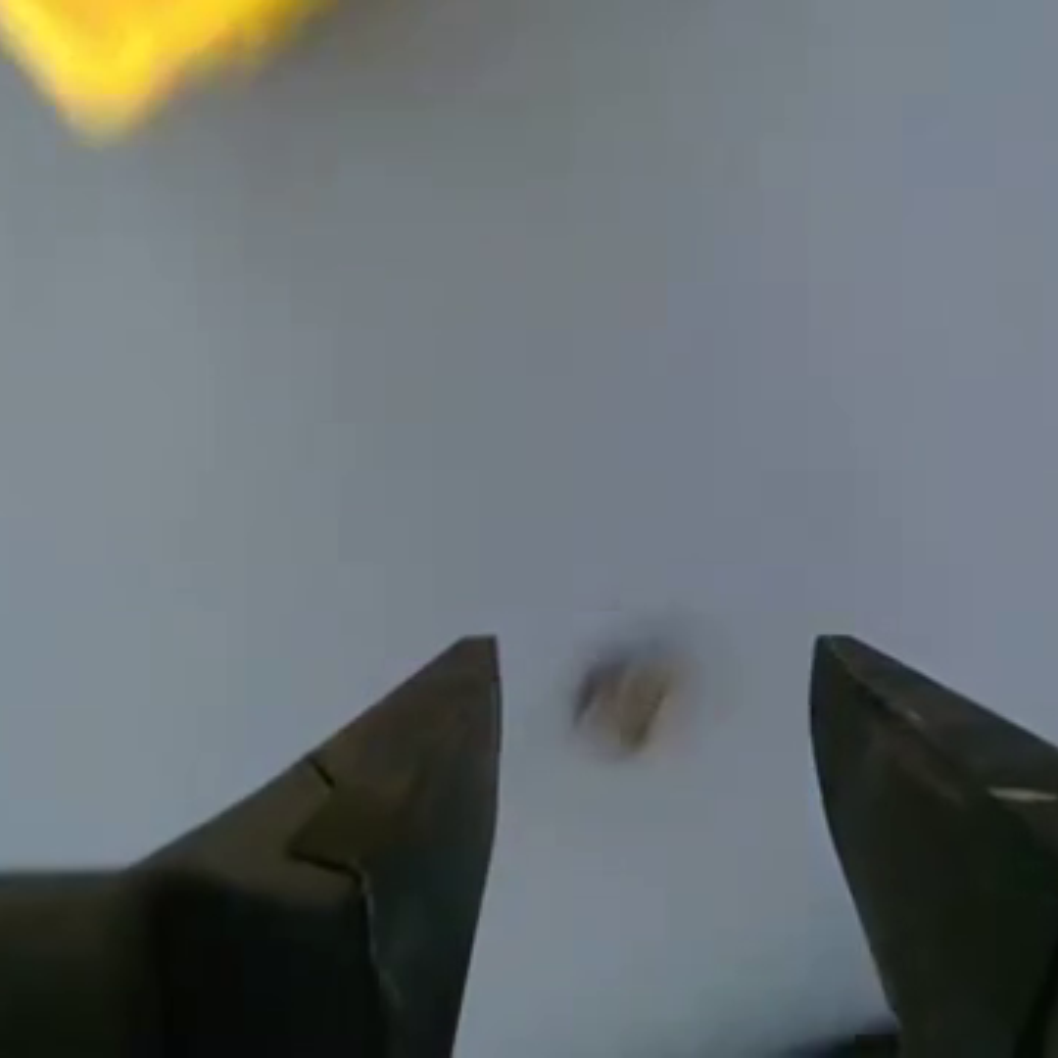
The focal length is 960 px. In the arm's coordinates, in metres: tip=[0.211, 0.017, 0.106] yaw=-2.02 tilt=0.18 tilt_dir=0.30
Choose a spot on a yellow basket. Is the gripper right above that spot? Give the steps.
Yellow basket: at (113, 54)
Spot straight below the gripper: (674, 507)
Error right in the picture ≈ -0.088 m
Error up in the picture ≈ 0.082 m
Picture right, in the arm's axes = (cos(yaw), sin(yaw)) = (cos(-2.02), sin(-2.02)) = (-0.434, -0.901)
Picture up, in the arm's axes = (-sin(yaw), cos(yaw)) = (0.901, -0.434)
Move = error right × picture right + error up × picture up = -0.088 × (-0.434, -0.901) + 0.082 × (0.901, -0.434) = (0.112, 0.044) m
Goal = tip + move = (0.211, 0.017) + (0.112, 0.044) = (0.323, 0.061) m
Length of the move = √(0.112² + 0.044²) = 0.120 m
Lined up (within 0.02 m)? 0.120 ≥ 0.02, so no
